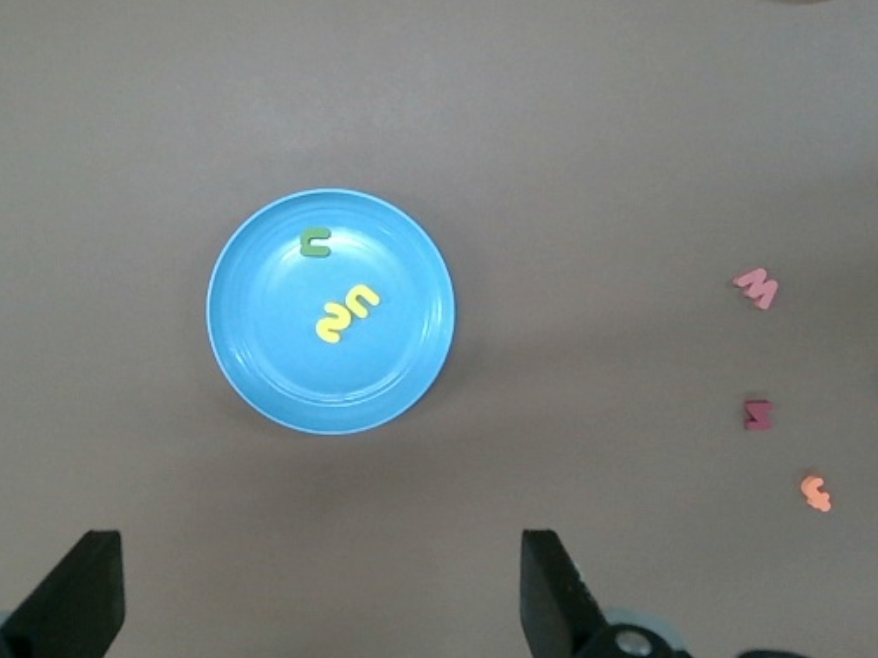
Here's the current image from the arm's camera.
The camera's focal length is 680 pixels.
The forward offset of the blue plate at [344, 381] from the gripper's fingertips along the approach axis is 0.393 m.
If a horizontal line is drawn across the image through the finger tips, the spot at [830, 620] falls below it.
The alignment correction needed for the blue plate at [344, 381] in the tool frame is 0.009 m to the left and 0.049 m down.
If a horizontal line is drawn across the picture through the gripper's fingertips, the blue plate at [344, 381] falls above it.
